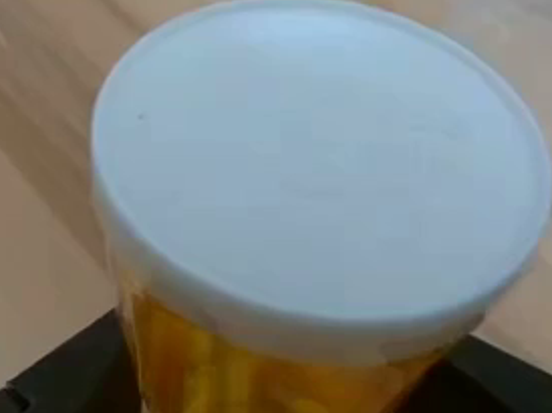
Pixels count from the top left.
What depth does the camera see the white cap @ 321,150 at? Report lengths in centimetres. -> approx. 6.4 cm
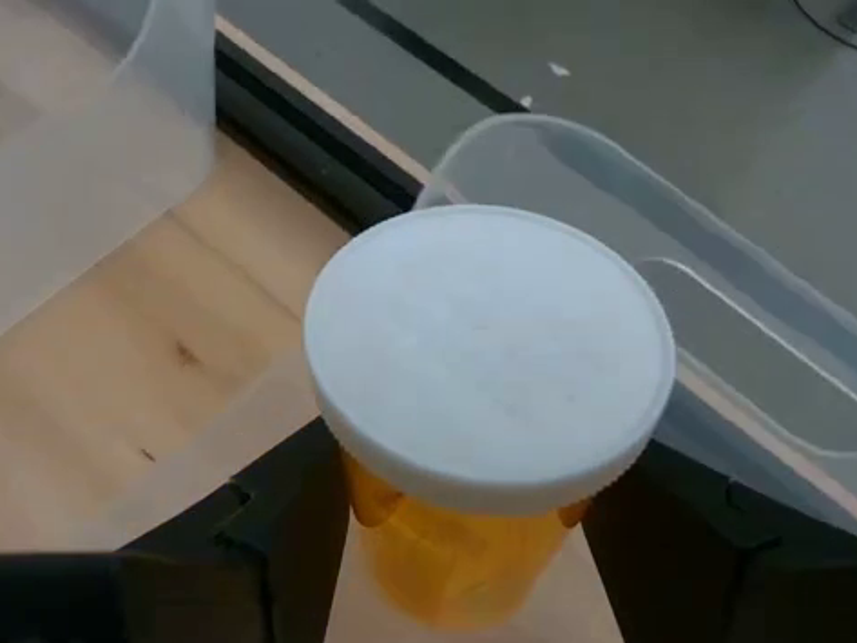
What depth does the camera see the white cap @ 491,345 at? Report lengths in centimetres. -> approx. 7.0 cm
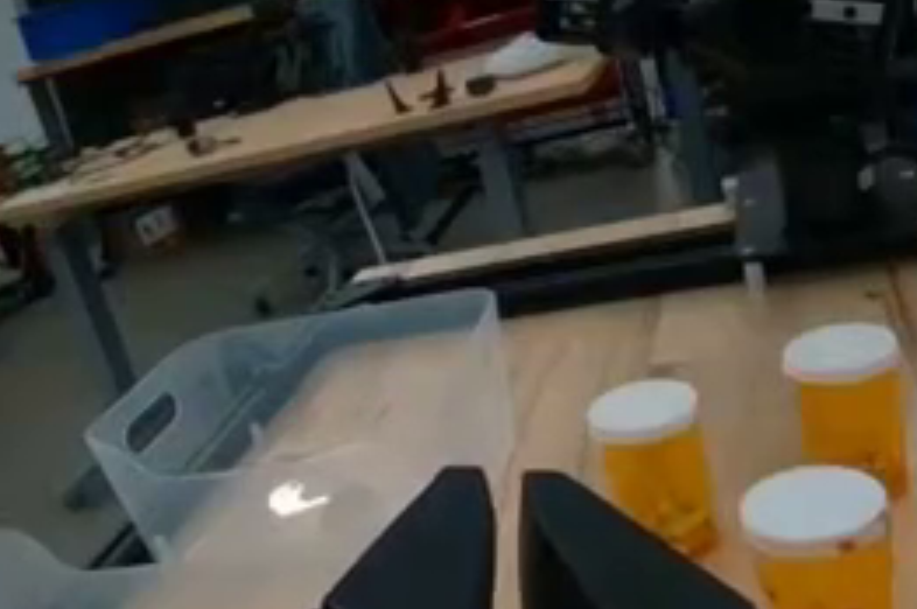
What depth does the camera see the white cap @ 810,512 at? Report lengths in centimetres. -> approx. 35.9 cm
